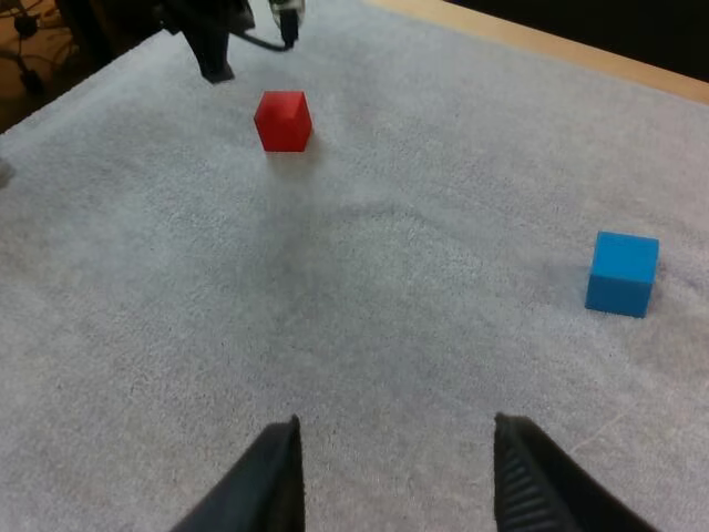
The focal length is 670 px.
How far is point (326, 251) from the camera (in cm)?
54.9
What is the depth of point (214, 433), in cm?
46.2
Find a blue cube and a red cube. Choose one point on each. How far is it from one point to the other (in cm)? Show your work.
Blue cube: at (623, 273), depth: about 44.4 cm
Red cube: at (284, 120), depth: about 60.0 cm
Offset in the image plane: about 27.6 cm
Depth offset = 60.0 - 44.4 = 15.6 cm
Total distance = sqrt(offset in the image plane^2 + depth offset^2) = sqrt(27.6^2 + 15.6^2) = 31.7 cm
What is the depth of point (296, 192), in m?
0.60
